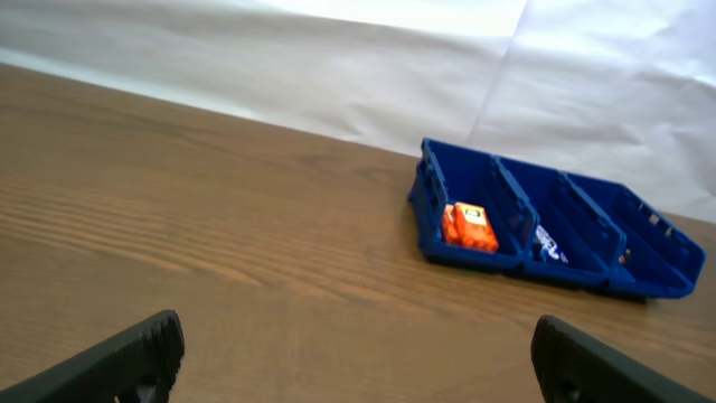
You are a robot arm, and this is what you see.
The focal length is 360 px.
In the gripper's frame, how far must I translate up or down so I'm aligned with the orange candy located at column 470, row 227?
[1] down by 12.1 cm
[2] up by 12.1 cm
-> 1
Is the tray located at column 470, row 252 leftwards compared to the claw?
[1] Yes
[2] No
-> 2
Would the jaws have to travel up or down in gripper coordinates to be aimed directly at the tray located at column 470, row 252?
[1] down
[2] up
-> 1
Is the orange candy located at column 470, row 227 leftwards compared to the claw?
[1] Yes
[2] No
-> 2
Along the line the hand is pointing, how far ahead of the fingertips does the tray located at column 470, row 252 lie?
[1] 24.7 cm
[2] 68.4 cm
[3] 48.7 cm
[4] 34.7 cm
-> 1
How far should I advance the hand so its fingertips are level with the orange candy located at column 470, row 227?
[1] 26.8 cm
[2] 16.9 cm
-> 1
